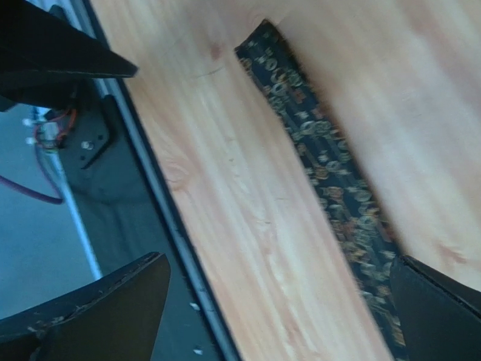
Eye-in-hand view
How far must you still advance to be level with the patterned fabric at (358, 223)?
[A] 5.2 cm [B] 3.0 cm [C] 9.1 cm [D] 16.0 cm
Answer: [C]
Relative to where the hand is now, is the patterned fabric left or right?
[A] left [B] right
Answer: [B]
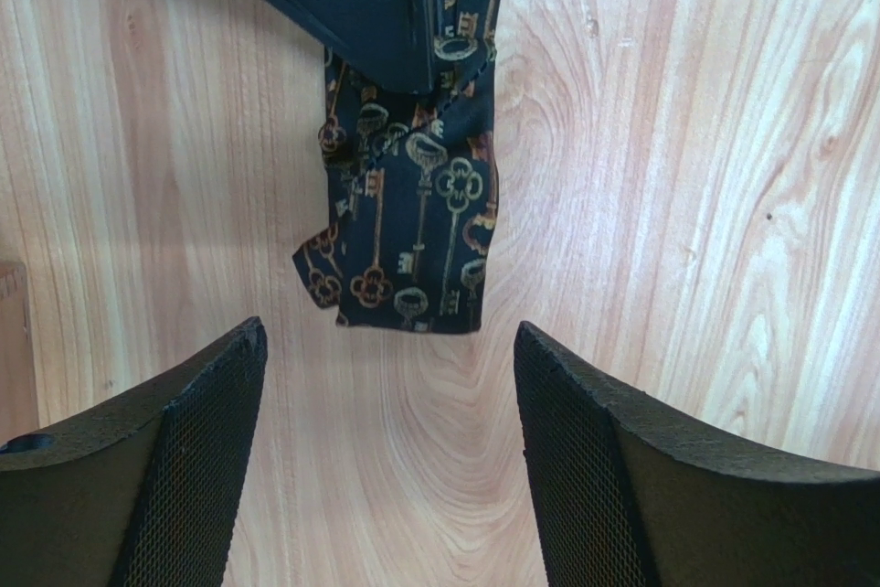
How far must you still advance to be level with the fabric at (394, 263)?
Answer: 0.8 cm
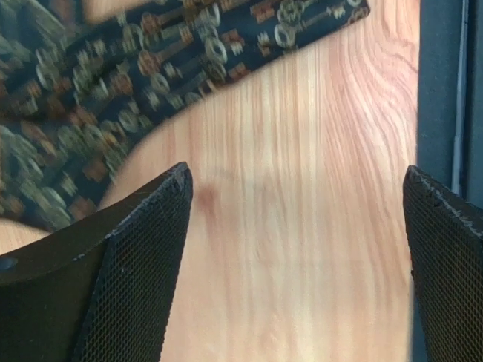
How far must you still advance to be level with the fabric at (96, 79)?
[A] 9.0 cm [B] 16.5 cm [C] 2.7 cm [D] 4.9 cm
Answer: [A]
